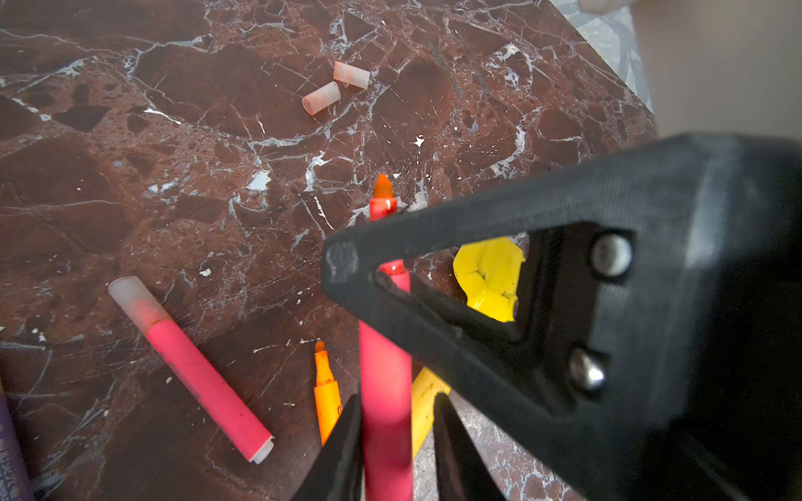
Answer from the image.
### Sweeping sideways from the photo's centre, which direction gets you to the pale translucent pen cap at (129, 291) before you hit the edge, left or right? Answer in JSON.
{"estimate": "left"}

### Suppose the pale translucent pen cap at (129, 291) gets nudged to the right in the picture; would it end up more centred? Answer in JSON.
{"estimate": "yes"}

